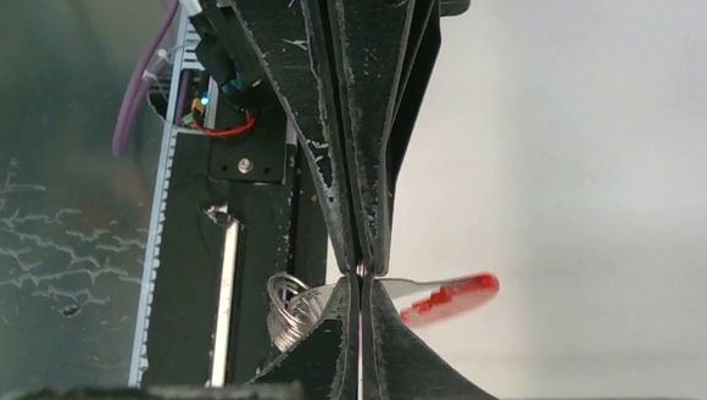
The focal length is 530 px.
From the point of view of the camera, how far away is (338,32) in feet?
0.367

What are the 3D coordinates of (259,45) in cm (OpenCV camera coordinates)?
(-2.0, -3.3, 11.4)

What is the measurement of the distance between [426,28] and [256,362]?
374 millimetres

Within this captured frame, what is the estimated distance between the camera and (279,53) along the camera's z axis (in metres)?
0.115

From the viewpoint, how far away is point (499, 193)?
0.530 m

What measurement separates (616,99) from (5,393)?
2.151 ft

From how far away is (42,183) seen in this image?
0.493m

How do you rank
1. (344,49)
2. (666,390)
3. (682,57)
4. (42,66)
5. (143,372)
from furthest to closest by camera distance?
(682,57), (42,66), (666,390), (143,372), (344,49)

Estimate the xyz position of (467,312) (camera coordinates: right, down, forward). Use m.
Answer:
(0.107, 0.106, 0.488)

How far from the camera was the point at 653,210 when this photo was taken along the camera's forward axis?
0.536 m

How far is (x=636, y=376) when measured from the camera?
481mm

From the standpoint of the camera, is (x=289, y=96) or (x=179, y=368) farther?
(x=179, y=368)

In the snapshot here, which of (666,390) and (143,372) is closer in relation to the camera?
(143,372)

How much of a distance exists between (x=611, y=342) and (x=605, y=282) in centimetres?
5.8

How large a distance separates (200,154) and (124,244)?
0.357 feet

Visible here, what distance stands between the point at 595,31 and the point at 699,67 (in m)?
0.127

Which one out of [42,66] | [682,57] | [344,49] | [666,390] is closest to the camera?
[344,49]

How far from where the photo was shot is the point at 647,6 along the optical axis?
2.034 ft

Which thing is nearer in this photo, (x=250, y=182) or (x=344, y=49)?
(x=344, y=49)

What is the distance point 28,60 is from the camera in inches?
21.01

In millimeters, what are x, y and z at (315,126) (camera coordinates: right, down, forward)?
(-9, -17, 124)

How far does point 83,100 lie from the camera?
524 mm

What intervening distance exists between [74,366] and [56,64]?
297 millimetres
